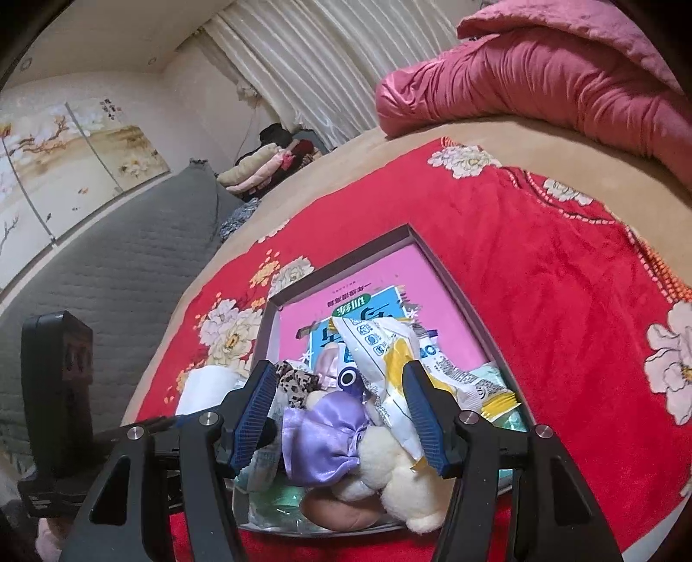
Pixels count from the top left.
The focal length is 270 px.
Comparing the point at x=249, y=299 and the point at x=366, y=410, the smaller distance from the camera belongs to the point at x=366, y=410.
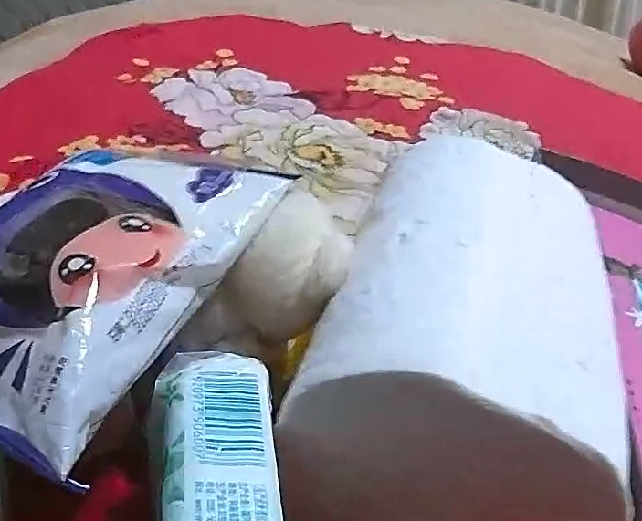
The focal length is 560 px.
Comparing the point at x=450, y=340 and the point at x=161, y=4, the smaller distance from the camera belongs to the point at x=450, y=340.
